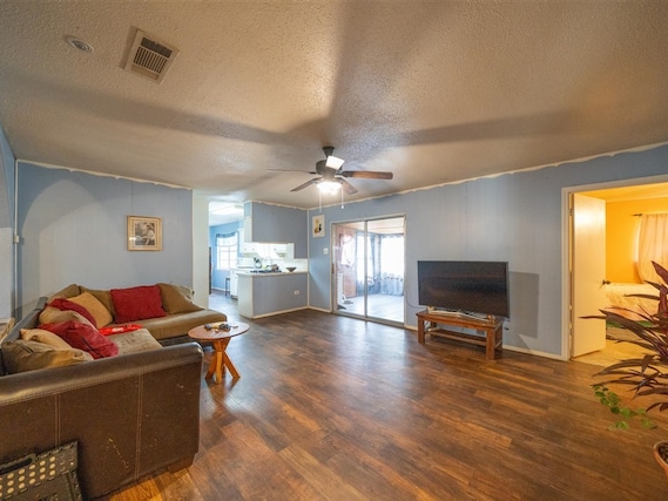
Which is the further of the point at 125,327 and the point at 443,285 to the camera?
the point at 443,285

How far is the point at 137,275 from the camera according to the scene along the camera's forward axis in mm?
4173

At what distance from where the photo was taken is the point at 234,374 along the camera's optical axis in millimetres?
2869

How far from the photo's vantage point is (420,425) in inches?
82.3

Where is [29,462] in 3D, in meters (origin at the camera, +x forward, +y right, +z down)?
(1.23, -1.37, 0.96)

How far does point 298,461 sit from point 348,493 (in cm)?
38

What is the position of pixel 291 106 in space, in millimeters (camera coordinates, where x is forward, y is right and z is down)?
(2049, -318, -1092)

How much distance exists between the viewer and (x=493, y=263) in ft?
11.6

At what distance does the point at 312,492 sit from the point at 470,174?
3.88 metres

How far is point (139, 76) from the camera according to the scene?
1723mm

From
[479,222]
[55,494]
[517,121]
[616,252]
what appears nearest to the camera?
[55,494]

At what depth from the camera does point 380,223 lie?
264 inches

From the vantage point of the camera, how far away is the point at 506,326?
371cm

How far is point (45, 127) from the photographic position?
2435 millimetres

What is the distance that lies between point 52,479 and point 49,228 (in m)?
3.52

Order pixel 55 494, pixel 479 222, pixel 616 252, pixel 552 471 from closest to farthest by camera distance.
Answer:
pixel 55 494
pixel 552 471
pixel 479 222
pixel 616 252

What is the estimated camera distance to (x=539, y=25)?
1.34m

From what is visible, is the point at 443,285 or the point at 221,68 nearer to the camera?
the point at 221,68

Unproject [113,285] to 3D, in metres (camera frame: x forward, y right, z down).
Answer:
(3.94, -3.20, 0.51)

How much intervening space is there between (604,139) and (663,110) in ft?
1.69

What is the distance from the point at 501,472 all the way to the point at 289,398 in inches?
65.2

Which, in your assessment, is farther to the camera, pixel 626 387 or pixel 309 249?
pixel 309 249

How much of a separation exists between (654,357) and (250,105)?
2754 millimetres
